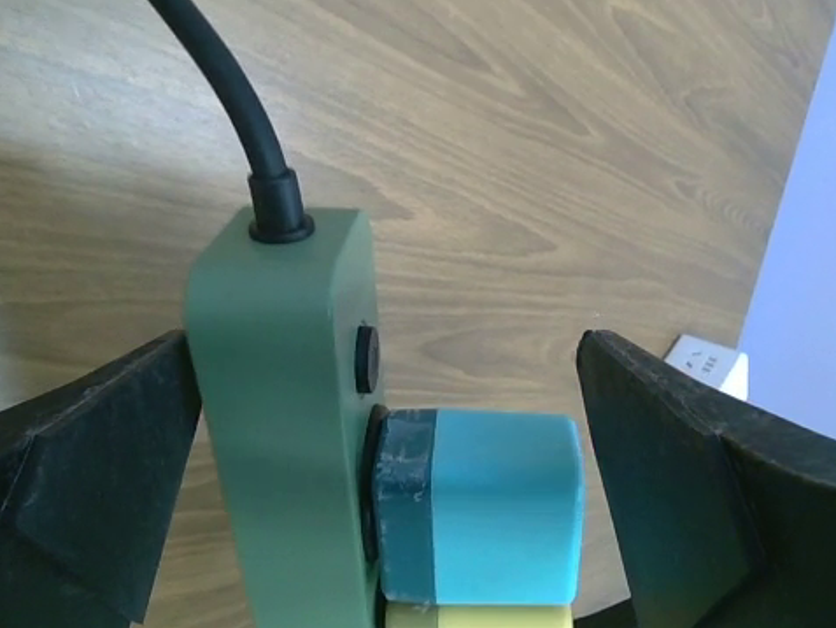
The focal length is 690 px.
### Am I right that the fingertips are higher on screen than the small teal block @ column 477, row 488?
yes

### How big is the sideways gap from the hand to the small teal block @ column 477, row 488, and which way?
right 18 mm

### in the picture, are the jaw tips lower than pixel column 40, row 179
yes

